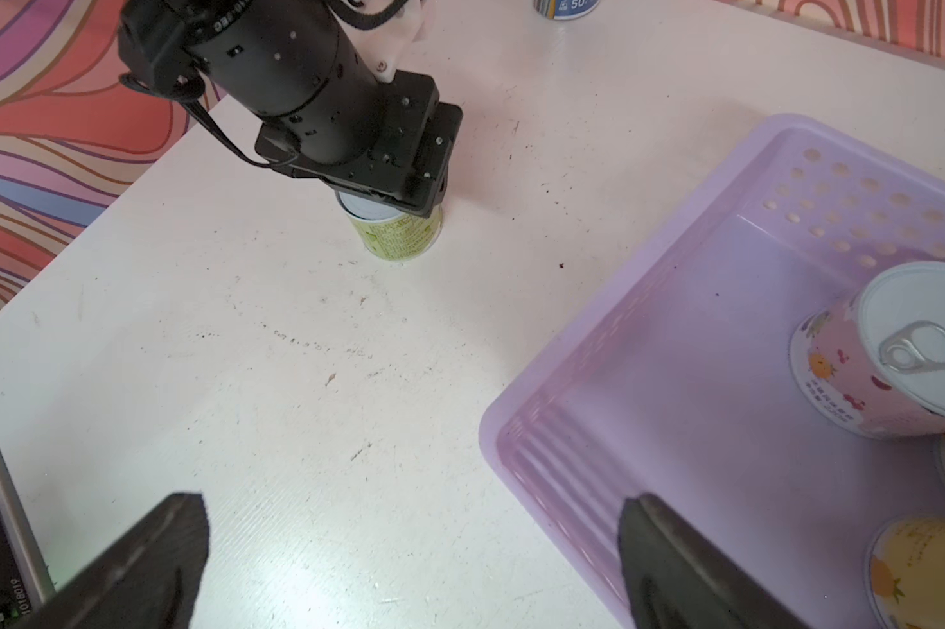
Q: Work out how far the gripper fingertips are from the green-label can @ 401,237. Use centimeters. Round it. Tell me briefly.
A: Around 25 cm to the green-label can @ 401,237.
Q: How far forward, along the gripper's axis, is the pink-label can @ 926,350 from the tips of the jaws? Use centimeters. Round it. Tell me briefly.
A: Approx. 11 cm.
Q: Determine whether the lavender basket @ 498,423 is within 7.3 cm of the end-effector fingertips. Write 1 for yes and 0 for no.
A: 0
Q: Where is the pink-label can @ 926,350 left-right relative to the gripper fingers, and how far? Use centimeters. Round it. Tell me briefly.
A: Roughly 25 cm right for the pink-label can @ 926,350.
